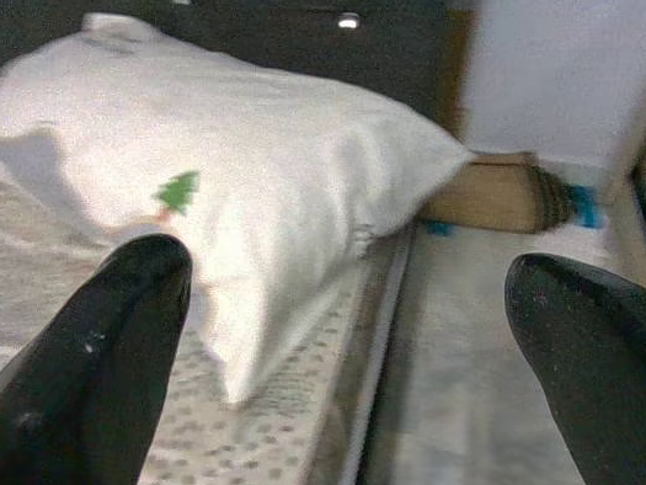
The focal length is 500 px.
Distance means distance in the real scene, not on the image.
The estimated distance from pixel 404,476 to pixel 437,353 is 0.23 m.
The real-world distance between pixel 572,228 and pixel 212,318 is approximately 0.97 m.
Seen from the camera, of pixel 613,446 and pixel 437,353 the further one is pixel 437,353.
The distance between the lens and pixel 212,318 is 0.48 m.
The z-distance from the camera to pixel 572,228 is 1.16 m.
